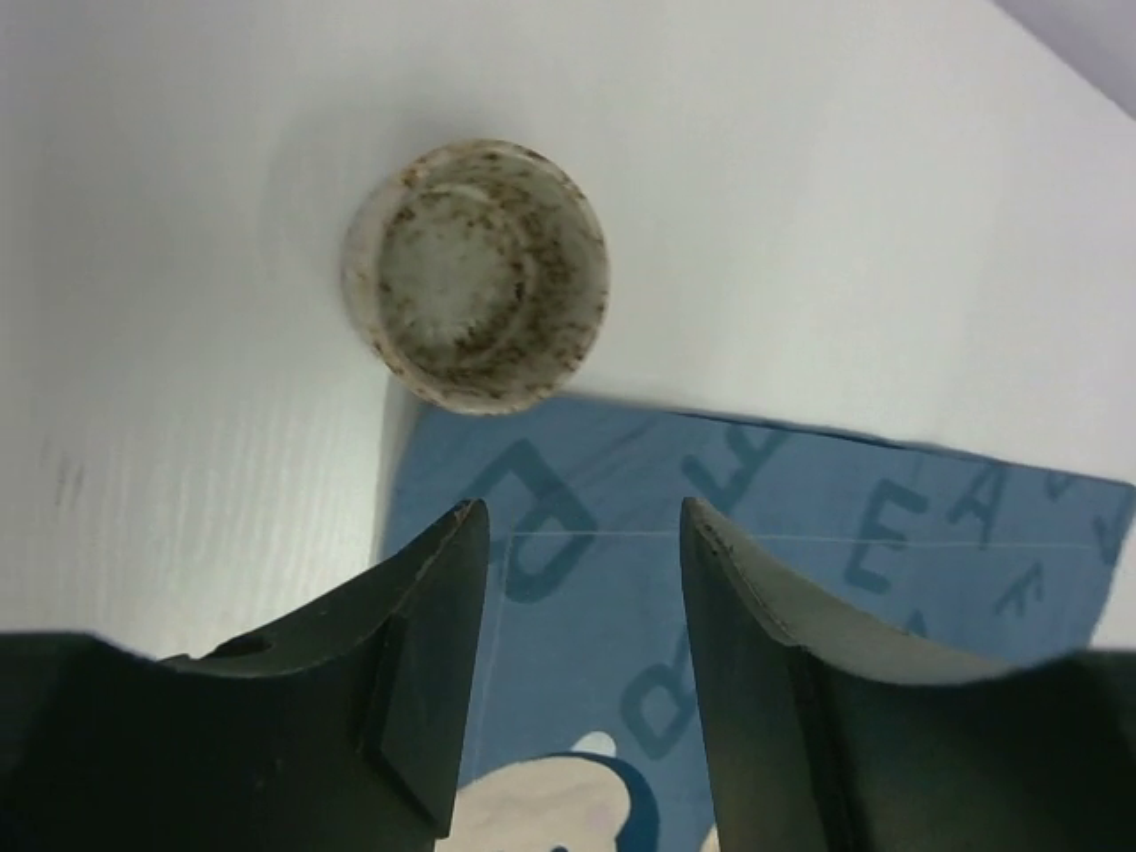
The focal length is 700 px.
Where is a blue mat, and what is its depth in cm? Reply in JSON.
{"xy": [817, 497], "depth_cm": 33.0}
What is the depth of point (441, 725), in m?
0.103
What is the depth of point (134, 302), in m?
0.176
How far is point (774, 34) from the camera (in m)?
0.261
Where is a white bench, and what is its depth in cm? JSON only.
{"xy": [854, 213], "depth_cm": 30.4}
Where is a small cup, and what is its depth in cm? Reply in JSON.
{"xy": [476, 277], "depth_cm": 21.8}
